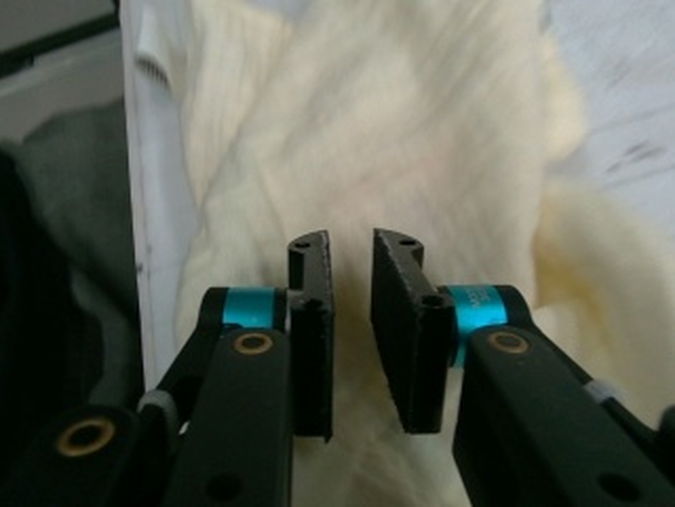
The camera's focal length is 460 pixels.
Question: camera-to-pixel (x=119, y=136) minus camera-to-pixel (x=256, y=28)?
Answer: Seen from the camera, pixel (x=119, y=136) lies further off than pixel (x=256, y=28) by about 8.4 cm.

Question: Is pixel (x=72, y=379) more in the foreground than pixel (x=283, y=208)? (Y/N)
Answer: N

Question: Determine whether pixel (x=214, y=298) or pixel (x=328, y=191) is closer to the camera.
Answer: Of pixel (x=214, y=298) and pixel (x=328, y=191), the camera is closer to pixel (x=214, y=298).

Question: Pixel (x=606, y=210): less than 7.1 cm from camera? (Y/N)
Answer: N

